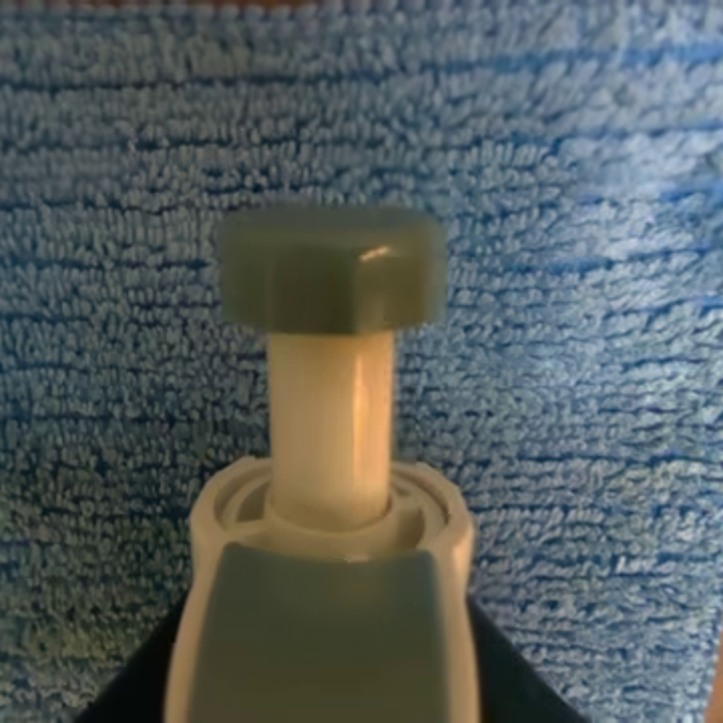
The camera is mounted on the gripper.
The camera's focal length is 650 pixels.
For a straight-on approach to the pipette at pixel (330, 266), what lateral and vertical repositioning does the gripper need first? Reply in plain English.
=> Correction is 0.003 m to the right and 0.054 m up.
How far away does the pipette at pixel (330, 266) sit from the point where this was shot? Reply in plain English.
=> Its depth is about 0.067 m.
